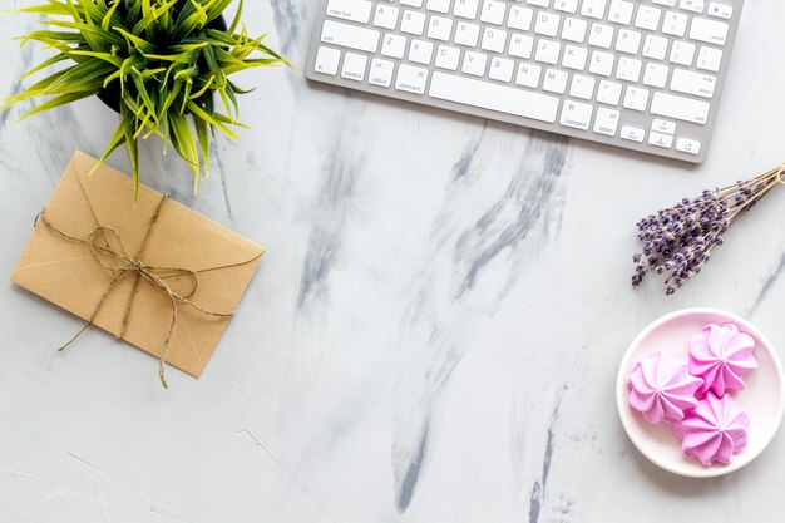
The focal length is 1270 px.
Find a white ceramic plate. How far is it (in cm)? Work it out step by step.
Location: (749, 398)
Opposite edges: (617, 378), (784, 406)
Apparent span = √((784 − 617)² + (406 − 378)²) = 169 px
Physical span ≈ 12.1 cm
Distance = focal length × physical span / apparent span = 1270 × 12.1 / 169 = 90.9 cm
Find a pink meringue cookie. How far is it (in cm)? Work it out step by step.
Location: (662, 388)
Opposite edges: (632, 371), (694, 405)
Apparent span = √((694 − 632)² + (405 − 371)²) = 71 px
Physical span ≈ 4.9 cm
Distance = focal length × physical span / apparent span = 1270 × 4.9 / 71 = 87.6 cm
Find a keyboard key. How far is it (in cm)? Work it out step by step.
Location: (494, 97)
Opposite edges: (430, 83), (557, 110)
Apparent span = √((557 − 430)² + (110 − 83)²) = 130 px
Physical span ≈ 9.3 cm
Distance = focal length × physical span / apparent span = 1270 × 9.3 / 130 = 90.9 cm
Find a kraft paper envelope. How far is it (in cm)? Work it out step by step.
Location: (162, 250)
Opposite edges: (39, 220), (232, 310)
Apparent span = √((232 − 39)² + (310 − 220)²) = 213 px
Physical span ≈ 15.3 cm
Distance = focal length × physical span / apparent span = 1270 × 15.3 / 213 = 91.2 cm
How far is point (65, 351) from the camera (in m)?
0.93
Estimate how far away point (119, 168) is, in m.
0.93
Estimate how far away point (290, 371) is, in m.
0.93
